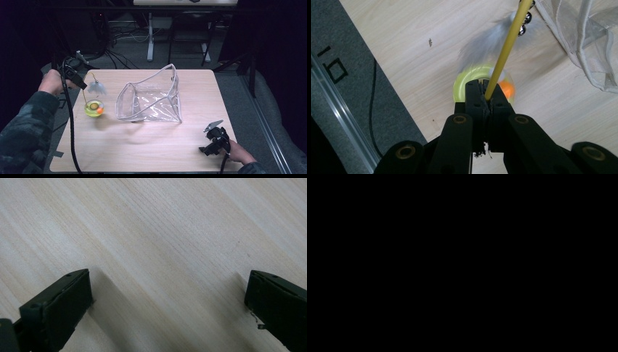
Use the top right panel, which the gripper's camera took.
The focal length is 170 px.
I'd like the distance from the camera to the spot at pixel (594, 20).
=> The spot at pixel (594, 20) sits about 278mm away.
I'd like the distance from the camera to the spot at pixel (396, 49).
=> The spot at pixel (396, 49) sits about 330mm away.
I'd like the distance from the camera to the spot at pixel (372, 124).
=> The spot at pixel (372, 124) sits about 1045mm away.
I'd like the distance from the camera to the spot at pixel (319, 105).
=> The spot at pixel (319, 105) sits about 1045mm away.
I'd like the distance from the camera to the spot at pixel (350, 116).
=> The spot at pixel (350, 116) sits about 1043mm away.
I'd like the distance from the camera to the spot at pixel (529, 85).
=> The spot at pixel (529, 85) sits about 310mm away.
